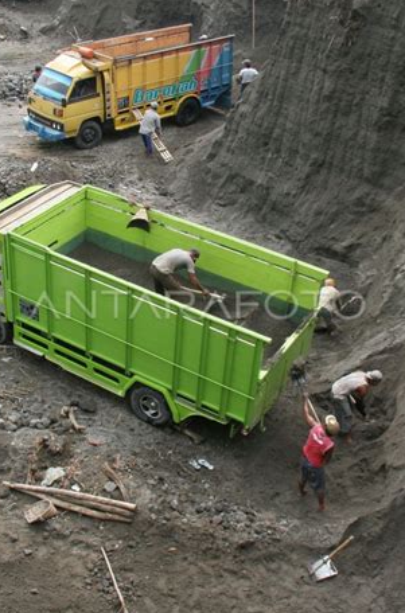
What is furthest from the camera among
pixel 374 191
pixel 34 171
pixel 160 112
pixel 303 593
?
pixel 160 112

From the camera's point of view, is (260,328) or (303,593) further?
(260,328)

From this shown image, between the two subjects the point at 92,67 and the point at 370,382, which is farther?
the point at 92,67

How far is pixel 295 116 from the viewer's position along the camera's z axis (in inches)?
608

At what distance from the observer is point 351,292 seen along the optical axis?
1328 cm

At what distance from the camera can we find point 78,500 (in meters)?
9.69

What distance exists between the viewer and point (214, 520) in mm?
9592

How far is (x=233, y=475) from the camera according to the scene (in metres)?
10.4

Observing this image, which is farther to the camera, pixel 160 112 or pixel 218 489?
pixel 160 112

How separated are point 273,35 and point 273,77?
7.73 metres

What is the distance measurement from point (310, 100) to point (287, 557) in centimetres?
911

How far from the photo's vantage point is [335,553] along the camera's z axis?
9.06 metres

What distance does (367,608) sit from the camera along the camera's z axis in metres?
8.54

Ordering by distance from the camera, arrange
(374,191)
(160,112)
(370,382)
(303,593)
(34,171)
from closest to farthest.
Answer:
1. (303,593)
2. (370,382)
3. (374,191)
4. (34,171)
5. (160,112)

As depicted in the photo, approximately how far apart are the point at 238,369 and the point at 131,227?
12.0 ft

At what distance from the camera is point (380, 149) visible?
14035 mm

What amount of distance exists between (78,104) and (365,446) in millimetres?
12065

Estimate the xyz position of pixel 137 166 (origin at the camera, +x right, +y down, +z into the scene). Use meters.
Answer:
(-1.54, -3.35, 18.89)

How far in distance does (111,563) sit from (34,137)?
14.2 metres

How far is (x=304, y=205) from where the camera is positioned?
1517 cm

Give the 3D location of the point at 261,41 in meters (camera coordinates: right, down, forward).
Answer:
(1.71, -7.68, 22.92)

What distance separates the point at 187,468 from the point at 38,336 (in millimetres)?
3048

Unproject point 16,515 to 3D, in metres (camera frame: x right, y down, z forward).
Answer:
(-2.23, 2.51, 9.51)
